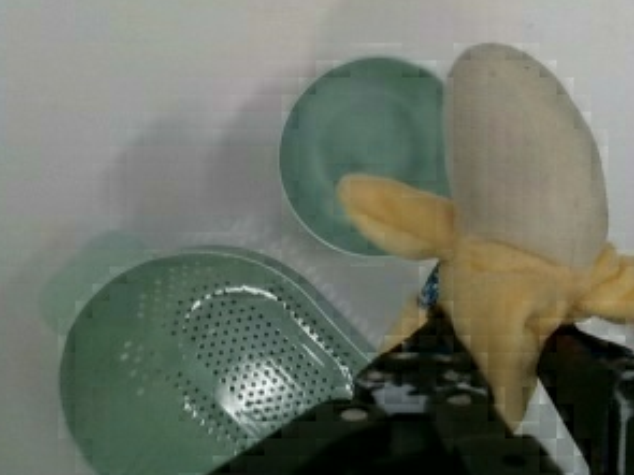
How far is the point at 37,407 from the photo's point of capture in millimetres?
458

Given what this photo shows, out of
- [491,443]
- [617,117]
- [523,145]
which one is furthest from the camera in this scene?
[617,117]

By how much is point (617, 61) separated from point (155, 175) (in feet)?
1.05

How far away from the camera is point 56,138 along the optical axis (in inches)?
18.05

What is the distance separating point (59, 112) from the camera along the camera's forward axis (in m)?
0.46

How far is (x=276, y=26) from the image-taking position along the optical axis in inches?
17.65

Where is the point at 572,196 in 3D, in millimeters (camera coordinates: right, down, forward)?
(67, -11, 169)

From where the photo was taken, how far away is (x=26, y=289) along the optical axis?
1.511 ft

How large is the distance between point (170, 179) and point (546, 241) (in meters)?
0.33

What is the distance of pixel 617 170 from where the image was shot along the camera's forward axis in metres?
0.43

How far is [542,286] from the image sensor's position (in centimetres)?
16.6

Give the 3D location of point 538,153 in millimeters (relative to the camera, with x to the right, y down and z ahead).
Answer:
(58, -22, 170)

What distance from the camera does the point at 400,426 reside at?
111 mm

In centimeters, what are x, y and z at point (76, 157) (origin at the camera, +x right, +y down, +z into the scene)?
(-16.0, -5.3, 45.8)

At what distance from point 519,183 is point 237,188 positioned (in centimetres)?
29.6

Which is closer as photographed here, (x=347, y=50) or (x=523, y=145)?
(x=523, y=145)

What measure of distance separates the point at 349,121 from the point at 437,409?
34.9cm

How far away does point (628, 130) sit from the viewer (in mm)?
431

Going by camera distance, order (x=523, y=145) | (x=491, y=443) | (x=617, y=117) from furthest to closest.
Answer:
(x=617, y=117) > (x=523, y=145) > (x=491, y=443)

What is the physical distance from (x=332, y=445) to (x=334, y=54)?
37.9 centimetres

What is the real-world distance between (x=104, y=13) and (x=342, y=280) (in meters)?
0.24

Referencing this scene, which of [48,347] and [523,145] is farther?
[48,347]

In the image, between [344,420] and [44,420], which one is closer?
[344,420]
